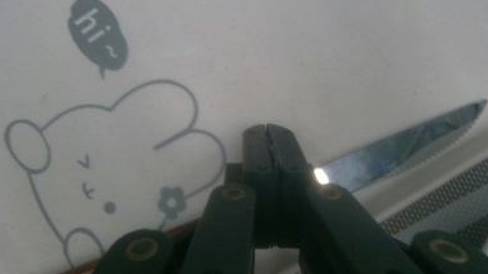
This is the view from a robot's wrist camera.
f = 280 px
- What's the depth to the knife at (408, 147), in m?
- 0.12 meters
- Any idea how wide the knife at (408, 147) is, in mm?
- 16 millimeters
